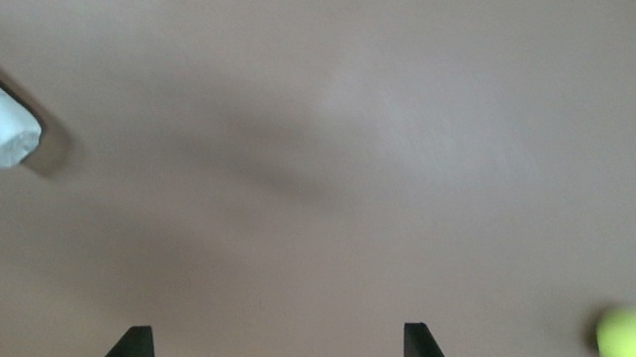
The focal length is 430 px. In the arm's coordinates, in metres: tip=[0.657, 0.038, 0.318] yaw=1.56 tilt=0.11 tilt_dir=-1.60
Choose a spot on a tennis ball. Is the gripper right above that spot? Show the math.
Tennis ball: pixel (625, 327)
Spot straight below the gripper: (327, 195)
Gap right in the picture ≈ 0.311 m
Gap up in the picture ≈ -0.134 m
Picture right, in the arm's axes = (cos(yaw), sin(yaw)) = (cos(1.56), sin(1.56)) = (0.011, 1.000)
Picture up, in the arm's axes = (-sin(yaw), cos(yaw)) = (-1.000, 0.011)
Move = gap right · picture right + gap up · picture up = 0.311 · (0.011, 1.000) + (-0.134) · (-1.000, 0.011) = (0.137, 0.310) m
Goal = tip + move = (0.657, 0.038) + (0.137, 0.310) = (0.794, 0.348) m
Length of the move = √(0.137² + 0.310²) = 0.339 m
Lined up (within 0.02 m)? 0.339 ≥ 0.02, so no
